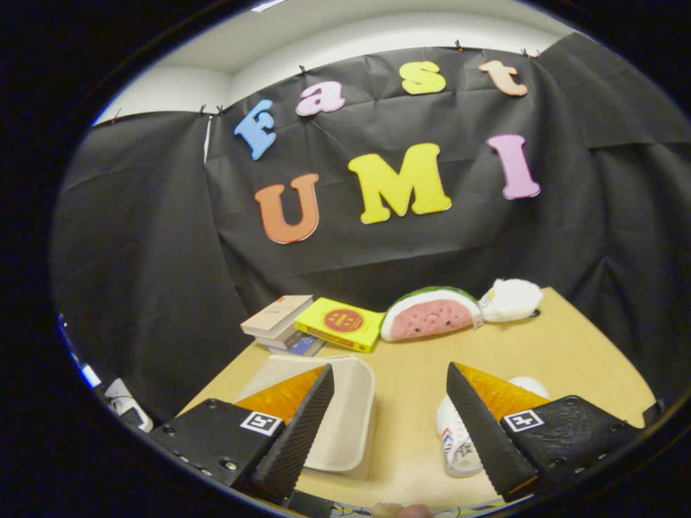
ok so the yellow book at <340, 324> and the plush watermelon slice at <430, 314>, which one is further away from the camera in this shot The more distant is the yellow book.
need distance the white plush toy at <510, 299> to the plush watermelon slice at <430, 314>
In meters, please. Roughly 0.231 m.
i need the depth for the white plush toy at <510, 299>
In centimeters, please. 50.1 cm from the camera.
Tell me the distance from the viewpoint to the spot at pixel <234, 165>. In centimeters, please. About 106.5 cm from the camera.
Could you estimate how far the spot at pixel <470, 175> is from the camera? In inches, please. Roughly 28.6 in from the viewpoint.
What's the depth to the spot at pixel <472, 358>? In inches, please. I'd estimate 17.5 in.
